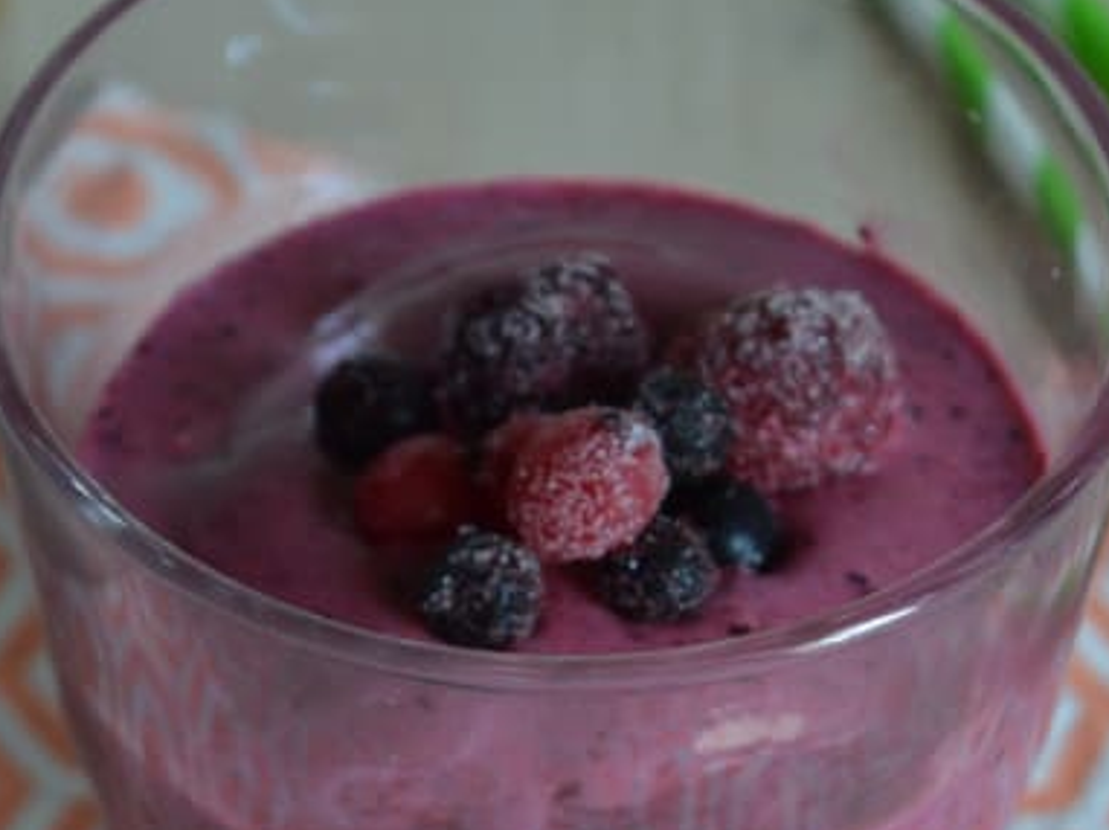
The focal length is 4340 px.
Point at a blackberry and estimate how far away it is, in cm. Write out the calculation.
Pixel: (538, 343)
Edge pixels: (439, 393), (631, 294)
Span in pixels = sqrt((631 - 439)^2 + (393 - 294)^2) = 216 px
True span: about 1.7 cm
Distance = focal length * true span / span in pixels = 4340 * 1.7 / 216 = 34.2 cm
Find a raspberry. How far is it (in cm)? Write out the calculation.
Pixel: (799, 384)
Edge pixels: (724, 309), (872, 457)
Span in pixels = sqrt((872 - 724)^2 + (457 - 309)^2) = 209 px
True span: about 1.6 cm
Distance = focal length * true span / span in pixels = 4340 * 1.6 / 209 = 33.2 cm
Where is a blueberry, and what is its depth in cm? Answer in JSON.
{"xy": [370, 407], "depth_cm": 33.6}
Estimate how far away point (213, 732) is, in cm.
32.2
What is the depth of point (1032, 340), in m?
0.36
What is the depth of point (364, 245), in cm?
36.8
